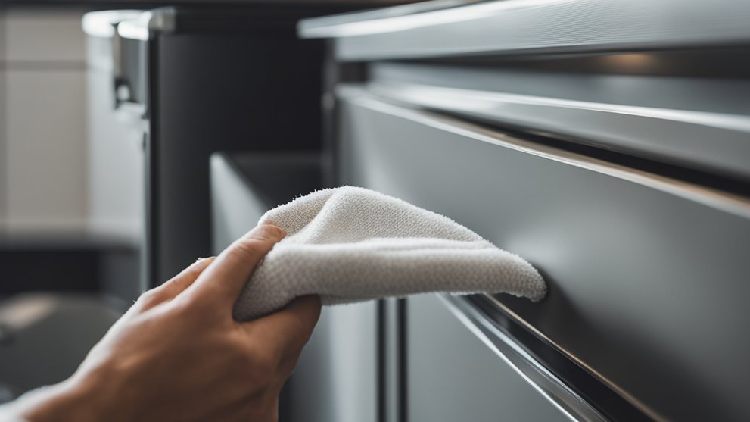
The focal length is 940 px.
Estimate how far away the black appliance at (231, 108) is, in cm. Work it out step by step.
Opposite edges: (159, 8), (159, 284)
Physical span ≈ 25.2 cm
Span in the image = 284 - 8 = 276 px
Depth = focal length × physical span / span in the image = 940 × 25.2 / 276 = 85.8 cm
